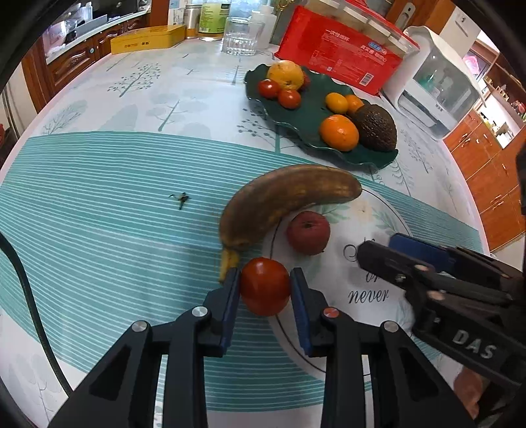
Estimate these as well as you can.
**In image pixel coordinates, with x growing rightward, does the avocado have a larger x value than the red tomato @ <264, 285>?**
yes

**If a line-scan sensor read this frame column by column starting from the right edge, which would it capture first, the brown overripe banana or the avocado?**
the avocado

**With only the camera's flash as light, would the red tomato @ <264, 285> receive more flash light than the avocado?**
yes

**When the red package is dragged toward the photo's centre, which side of it trails, right or left?**
right

**Using a camera frame where z increases straight out from the lens, is the z value of the red tomato @ <264, 285> larger than that of the avocado?**
no

